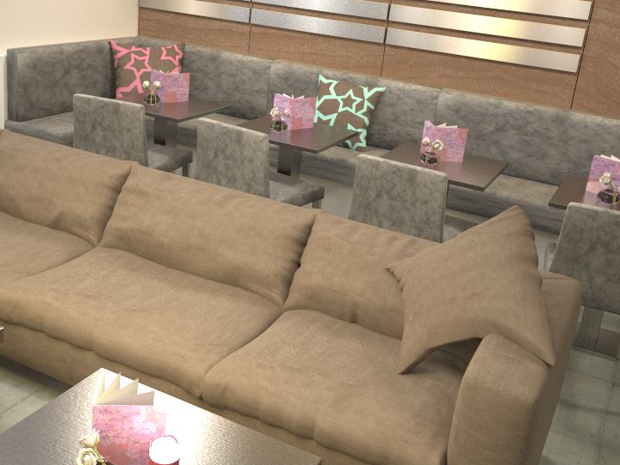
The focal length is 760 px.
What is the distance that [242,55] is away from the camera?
464 cm

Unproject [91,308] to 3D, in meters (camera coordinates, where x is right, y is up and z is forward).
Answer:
(-0.69, -0.24, 2.37)

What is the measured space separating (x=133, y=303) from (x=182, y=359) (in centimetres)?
33

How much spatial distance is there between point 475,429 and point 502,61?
276cm

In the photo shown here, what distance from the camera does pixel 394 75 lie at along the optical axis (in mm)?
4417

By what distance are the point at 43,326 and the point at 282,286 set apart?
777 millimetres

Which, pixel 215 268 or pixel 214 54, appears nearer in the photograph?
pixel 215 268

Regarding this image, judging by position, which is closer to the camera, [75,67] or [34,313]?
[34,313]

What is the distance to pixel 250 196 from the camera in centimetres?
283

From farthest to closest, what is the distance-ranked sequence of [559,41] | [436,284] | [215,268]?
[559,41], [215,268], [436,284]

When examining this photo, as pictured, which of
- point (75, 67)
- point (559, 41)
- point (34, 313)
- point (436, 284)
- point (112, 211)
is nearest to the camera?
point (436, 284)

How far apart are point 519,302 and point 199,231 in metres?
1.13

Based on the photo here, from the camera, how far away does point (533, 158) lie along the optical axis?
13.3 feet

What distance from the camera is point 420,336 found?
7.11ft

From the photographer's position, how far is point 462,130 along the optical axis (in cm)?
346

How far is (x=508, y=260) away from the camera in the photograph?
6.73 feet

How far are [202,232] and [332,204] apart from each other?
178cm

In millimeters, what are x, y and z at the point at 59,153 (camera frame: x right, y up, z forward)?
(-1003, 314, 2984)

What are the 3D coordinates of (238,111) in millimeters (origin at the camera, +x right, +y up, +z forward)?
(-448, 765, 4730)

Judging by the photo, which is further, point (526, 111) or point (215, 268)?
point (526, 111)

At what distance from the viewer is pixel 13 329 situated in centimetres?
246

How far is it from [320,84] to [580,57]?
1413 millimetres

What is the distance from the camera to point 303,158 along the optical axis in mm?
4183
